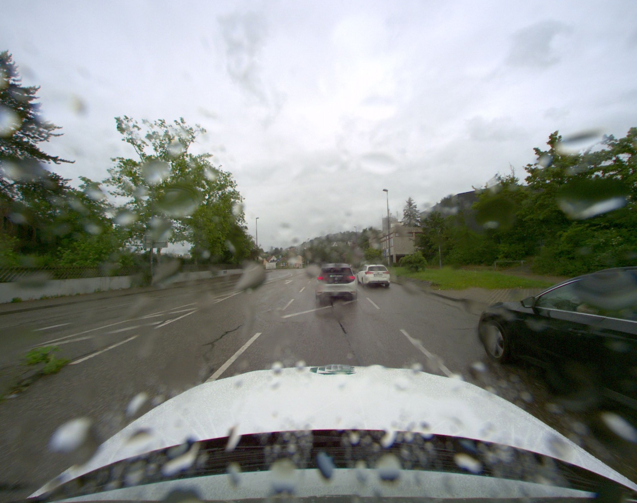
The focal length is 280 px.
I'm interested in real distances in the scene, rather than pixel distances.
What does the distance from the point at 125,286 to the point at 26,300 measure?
20.2 ft

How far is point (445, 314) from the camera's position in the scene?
25.9 ft

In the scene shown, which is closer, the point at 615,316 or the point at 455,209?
the point at 615,316

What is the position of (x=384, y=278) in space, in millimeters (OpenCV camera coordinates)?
(4010, 1658, 16600)

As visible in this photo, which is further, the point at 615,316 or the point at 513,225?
the point at 513,225

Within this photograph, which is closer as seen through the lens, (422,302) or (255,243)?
(422,302)

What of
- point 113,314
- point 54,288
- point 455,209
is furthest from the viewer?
point 455,209

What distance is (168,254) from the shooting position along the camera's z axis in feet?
107

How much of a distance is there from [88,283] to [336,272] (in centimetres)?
1586

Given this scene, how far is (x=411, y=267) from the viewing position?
72.0ft

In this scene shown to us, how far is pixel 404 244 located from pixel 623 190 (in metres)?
33.1

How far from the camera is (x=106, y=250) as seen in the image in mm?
19737

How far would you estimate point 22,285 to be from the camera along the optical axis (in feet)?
44.7

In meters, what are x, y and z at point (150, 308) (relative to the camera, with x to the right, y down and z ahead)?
(-6.21, 2.10, 10.41)

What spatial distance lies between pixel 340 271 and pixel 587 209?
20114mm

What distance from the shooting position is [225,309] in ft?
31.2

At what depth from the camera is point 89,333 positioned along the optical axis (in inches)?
253

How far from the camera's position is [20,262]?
15832mm

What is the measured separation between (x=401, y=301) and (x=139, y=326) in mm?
8610

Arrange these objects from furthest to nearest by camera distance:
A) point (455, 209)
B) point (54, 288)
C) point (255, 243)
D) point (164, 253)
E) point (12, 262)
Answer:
point (255, 243) → point (455, 209) → point (164, 253) → point (54, 288) → point (12, 262)

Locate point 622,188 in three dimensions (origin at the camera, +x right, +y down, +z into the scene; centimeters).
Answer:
(1977, -401, 1736)

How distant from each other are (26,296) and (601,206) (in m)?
34.0

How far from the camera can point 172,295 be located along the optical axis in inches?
607
